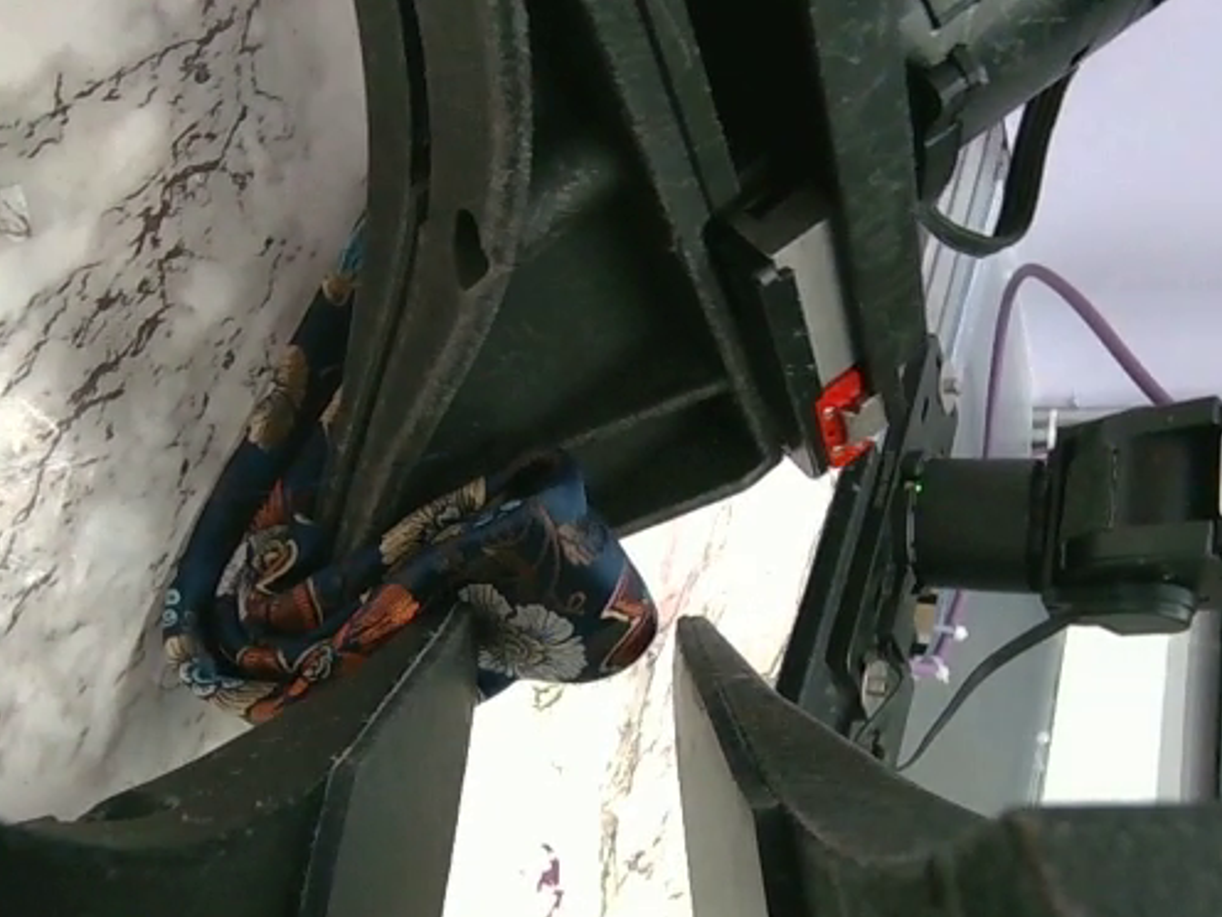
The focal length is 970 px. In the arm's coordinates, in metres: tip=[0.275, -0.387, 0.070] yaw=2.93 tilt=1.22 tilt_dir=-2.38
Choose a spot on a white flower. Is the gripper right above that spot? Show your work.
White flower: at (526, 642)
Going straight down, the gripper lands at: (564, 638)
Gap right in the picture ≈ -0.008 m
Gap up in the picture ≈ 0.000 m
Picture right, in the arm's axes = (cos(yaw), sin(yaw)) = (cos(2.93), sin(2.93)) = (-0.978, 0.210)
Picture up, in the arm's axes = (-sin(yaw), cos(yaw)) = (-0.210, -0.978)
Move = gap right × picture right + gap up × picture up = -0.008 × (-0.978, 0.210) + 0.000 × (-0.210, -0.978) = (0.008, -0.002) m
Goal = tip + move = (0.275, -0.387) + (0.008, -0.002) = (0.283, -0.389) m
Distance to move = √(0.008² + (-0.002)²) = 0.008 m
Lined up (within 0.02 m)? 0.008 < 0.02, so yes
